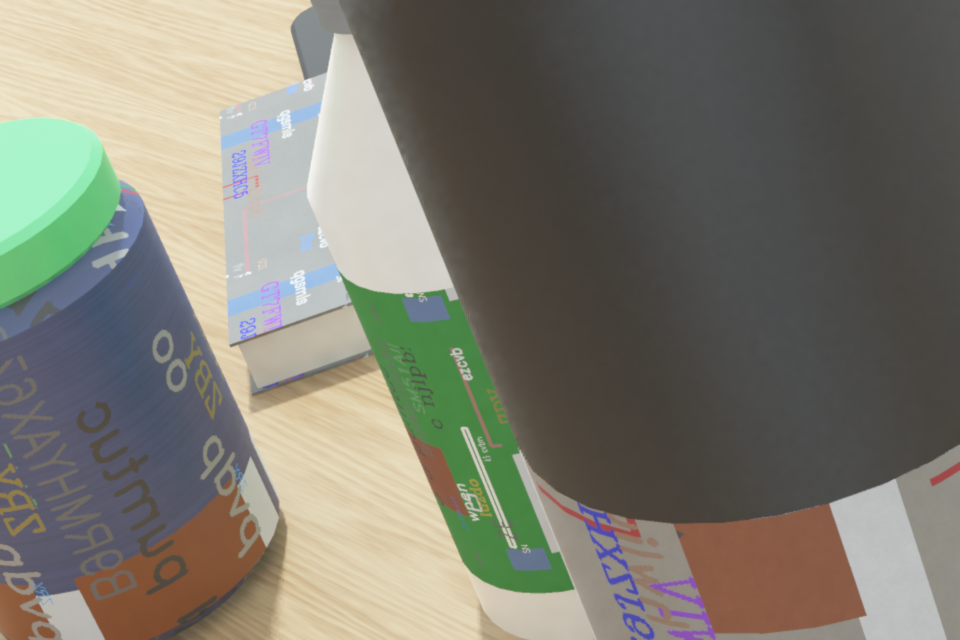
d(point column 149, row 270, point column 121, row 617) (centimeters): 8.6
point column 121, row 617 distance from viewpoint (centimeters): 67.7
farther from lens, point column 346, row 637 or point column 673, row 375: point column 346, row 637
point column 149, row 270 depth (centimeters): 66.0
